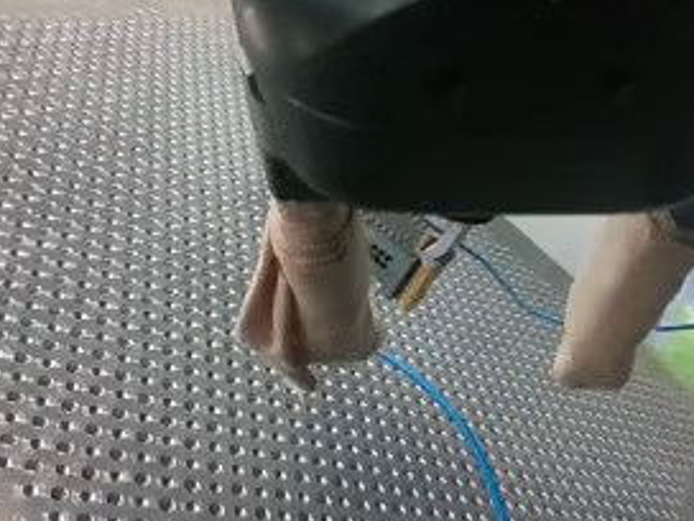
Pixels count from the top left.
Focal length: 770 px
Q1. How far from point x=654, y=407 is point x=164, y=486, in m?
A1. 0.544m.

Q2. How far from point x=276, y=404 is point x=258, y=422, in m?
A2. 0.025m.

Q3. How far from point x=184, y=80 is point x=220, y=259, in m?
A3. 0.252m.

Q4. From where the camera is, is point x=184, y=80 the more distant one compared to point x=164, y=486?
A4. Yes.

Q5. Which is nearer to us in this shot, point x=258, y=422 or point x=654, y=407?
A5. Point x=258, y=422.

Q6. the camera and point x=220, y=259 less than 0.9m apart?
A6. Yes.

